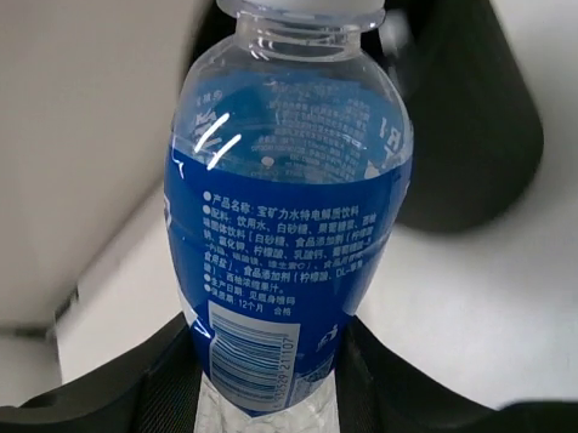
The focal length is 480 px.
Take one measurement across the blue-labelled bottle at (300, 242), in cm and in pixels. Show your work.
Physical size ~ 4.9 cm
Opposite edges: (170, 242), (385, 242)
Size in the image = 385 - 170 = 215 px
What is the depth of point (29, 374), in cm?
104.6
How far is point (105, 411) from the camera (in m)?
0.072
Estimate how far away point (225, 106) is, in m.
0.095
